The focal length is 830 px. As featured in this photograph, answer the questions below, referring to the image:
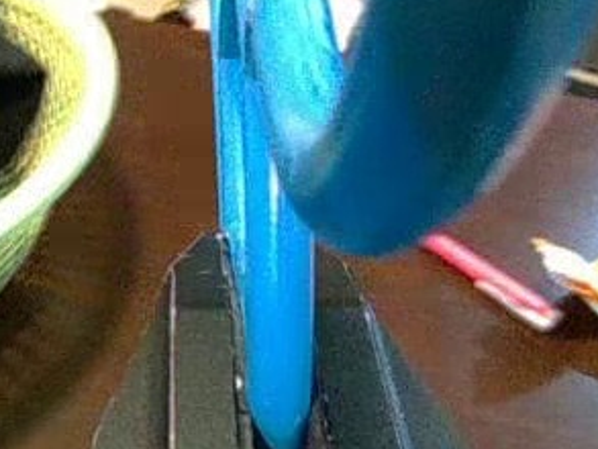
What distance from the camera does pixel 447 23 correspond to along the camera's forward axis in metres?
0.040

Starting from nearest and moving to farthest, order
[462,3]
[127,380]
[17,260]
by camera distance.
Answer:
[462,3] → [127,380] → [17,260]

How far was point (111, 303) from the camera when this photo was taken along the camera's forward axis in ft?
1.314

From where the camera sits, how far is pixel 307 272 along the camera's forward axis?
71 millimetres

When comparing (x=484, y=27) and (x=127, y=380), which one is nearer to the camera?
(x=484, y=27)

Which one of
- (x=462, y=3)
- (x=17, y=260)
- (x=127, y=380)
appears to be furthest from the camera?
(x=17, y=260)

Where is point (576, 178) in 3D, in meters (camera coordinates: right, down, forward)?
(0.154, -0.027, 0.492)

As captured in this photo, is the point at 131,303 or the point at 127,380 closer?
the point at 127,380

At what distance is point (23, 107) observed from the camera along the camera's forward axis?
1.331ft

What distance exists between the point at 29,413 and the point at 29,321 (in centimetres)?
5.3

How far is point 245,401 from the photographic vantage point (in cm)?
7.5

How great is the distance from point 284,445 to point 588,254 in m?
0.401

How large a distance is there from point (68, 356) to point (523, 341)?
0.689ft

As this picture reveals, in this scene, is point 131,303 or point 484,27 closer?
point 484,27

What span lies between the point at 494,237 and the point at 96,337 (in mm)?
212

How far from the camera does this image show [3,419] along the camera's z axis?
347 millimetres

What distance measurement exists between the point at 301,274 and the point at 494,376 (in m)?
0.334

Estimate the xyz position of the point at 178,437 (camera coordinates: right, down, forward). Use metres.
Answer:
(-0.010, 0.018, 0.070)

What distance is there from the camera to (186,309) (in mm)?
82

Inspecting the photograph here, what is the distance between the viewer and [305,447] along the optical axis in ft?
0.247

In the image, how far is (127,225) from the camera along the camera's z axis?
443 millimetres

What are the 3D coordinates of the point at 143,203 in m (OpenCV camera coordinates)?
(-0.088, -0.012, 0.457)

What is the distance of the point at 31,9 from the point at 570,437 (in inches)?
13.11
